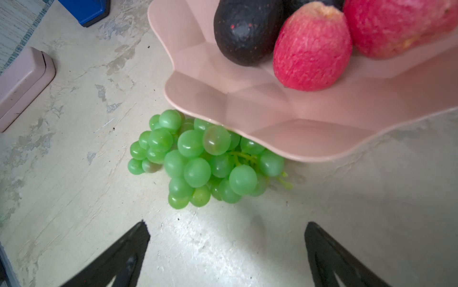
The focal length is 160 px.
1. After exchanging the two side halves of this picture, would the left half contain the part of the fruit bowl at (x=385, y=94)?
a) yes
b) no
a
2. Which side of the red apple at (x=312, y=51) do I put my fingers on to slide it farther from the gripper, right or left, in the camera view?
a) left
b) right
a
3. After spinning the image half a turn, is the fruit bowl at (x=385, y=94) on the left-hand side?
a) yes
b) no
a
